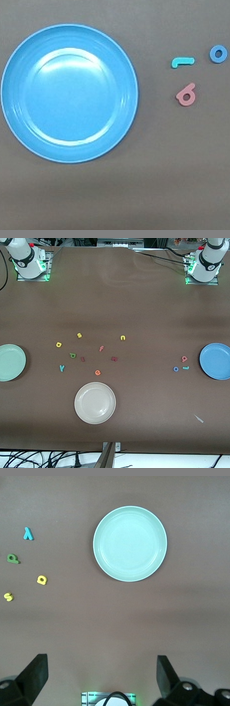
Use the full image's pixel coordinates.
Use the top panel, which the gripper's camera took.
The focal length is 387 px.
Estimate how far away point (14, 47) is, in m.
0.566
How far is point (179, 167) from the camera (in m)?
0.595
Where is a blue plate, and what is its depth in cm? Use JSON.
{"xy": [69, 92], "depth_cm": 57.1}
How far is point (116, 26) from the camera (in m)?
0.557
